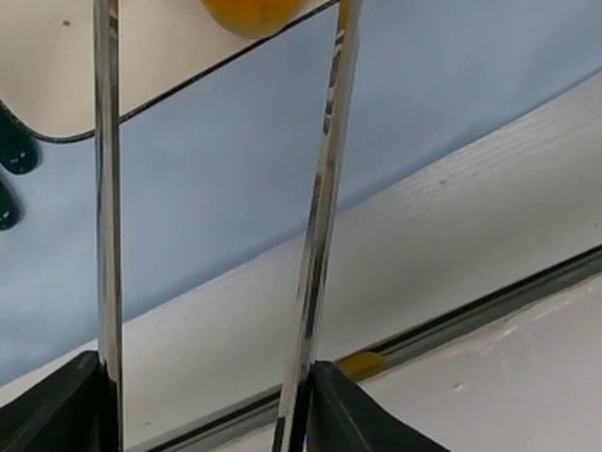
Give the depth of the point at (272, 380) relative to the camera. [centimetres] 31.0 centimetres or so.
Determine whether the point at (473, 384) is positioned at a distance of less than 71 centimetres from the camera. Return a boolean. true
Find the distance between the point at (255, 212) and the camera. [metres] It's 0.281 metres away.
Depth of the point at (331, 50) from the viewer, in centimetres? It's roughly 26.7 centimetres from the lens.
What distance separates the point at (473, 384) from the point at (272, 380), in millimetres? That's roughly 98 millimetres.
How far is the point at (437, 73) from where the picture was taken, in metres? About 0.279 metres.
